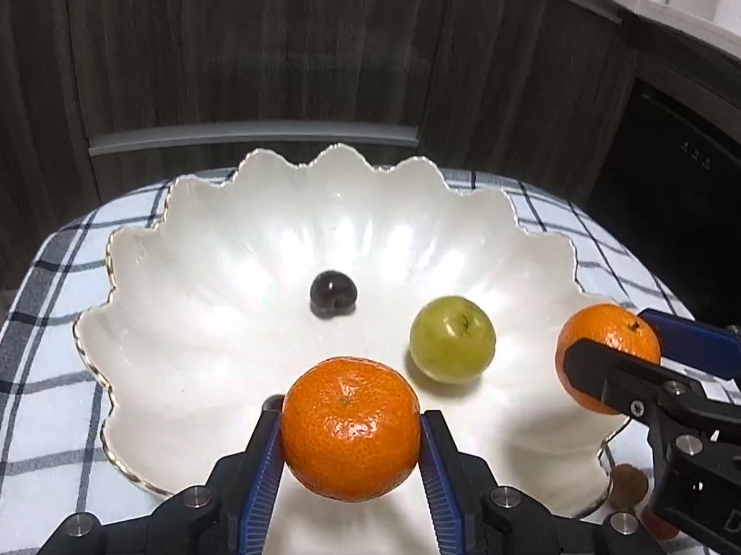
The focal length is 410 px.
**Sorting the dark cherry located at (331, 291) and the mandarin located at (351, 428) by pixel row counted from the top, smallest first, which ends up first in the list: the dark cherry located at (331, 291) or the mandarin located at (351, 428)?**
the dark cherry

**Which way, right or left, should you tell someone standing behind the camera and facing the same way to turn so the checked cloth located at (23, 397) is straight ahead?**
left

**If the green fruit located at (452, 339) tows the dark cherry located at (331, 291) behind it, which way is the pair heading in the image, right or left?**
right

